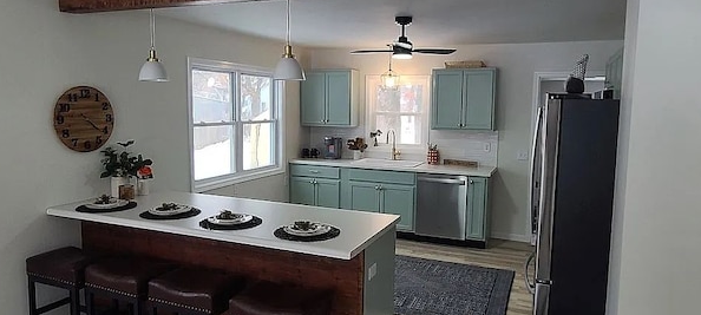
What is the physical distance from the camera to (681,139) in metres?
1.92

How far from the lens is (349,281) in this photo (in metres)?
2.81

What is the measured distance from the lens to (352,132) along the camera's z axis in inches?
257

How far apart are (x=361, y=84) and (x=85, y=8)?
3.73m

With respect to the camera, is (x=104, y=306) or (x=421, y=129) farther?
(x=421, y=129)

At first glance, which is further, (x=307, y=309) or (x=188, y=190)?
(x=188, y=190)

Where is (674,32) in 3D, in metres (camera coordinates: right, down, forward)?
(1.26, -0.49, 1.88)

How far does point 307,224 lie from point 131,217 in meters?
1.18

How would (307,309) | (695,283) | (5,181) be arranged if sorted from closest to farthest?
(695,283), (307,309), (5,181)

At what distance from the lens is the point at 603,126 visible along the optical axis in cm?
268

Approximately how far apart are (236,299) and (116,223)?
109 centimetres

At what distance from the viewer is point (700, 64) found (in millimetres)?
1867

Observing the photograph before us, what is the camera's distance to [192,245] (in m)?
3.23

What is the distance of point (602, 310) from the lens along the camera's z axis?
2891mm

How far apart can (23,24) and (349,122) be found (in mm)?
3791

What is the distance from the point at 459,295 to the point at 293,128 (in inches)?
125

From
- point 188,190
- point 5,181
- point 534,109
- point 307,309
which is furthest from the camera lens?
point 534,109

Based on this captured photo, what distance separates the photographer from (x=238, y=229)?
287 centimetres

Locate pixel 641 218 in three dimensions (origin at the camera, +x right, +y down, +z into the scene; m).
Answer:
(1.20, 0.25, 2.00)

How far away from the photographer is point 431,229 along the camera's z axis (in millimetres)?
5615

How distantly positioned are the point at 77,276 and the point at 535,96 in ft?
15.5

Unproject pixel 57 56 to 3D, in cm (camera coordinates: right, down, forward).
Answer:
(-196, -68, 329)

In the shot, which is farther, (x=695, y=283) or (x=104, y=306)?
(x=104, y=306)
